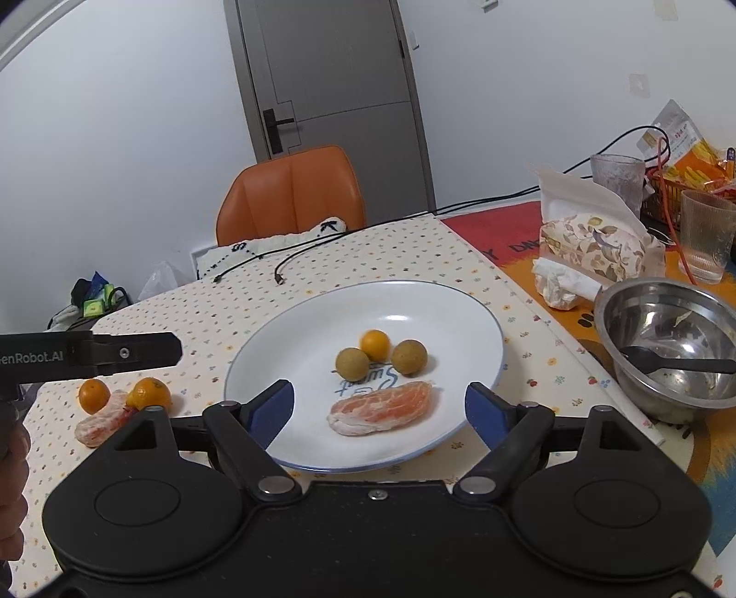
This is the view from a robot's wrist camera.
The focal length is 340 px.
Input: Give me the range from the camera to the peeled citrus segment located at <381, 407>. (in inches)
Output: 8.0 in
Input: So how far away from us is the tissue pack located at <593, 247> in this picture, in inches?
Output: 11.7 in
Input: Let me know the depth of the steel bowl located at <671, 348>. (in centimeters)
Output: 19.5 cm
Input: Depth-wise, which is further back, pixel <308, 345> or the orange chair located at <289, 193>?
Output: The orange chair located at <289, 193>
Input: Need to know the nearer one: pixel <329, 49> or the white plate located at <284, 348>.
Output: The white plate located at <284, 348>
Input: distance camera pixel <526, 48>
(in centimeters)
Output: 71.2 cm
